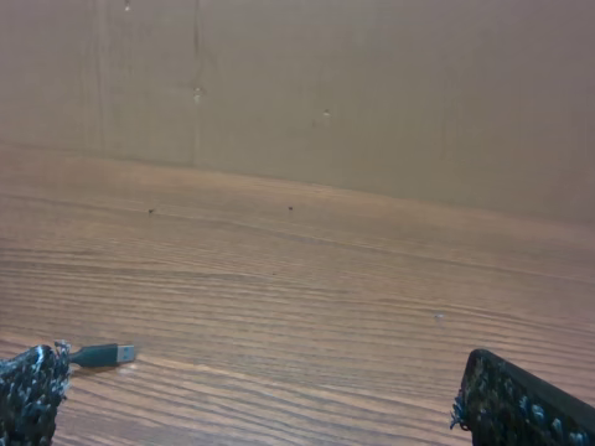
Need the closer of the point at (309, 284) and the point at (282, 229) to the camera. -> point at (309, 284)
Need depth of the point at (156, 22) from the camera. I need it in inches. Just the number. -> 21
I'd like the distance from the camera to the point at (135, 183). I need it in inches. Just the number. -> 22
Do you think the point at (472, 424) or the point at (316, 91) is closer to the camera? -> point at (472, 424)
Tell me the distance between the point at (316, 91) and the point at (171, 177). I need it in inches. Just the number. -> 10
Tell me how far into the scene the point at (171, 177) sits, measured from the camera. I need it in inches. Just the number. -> 23
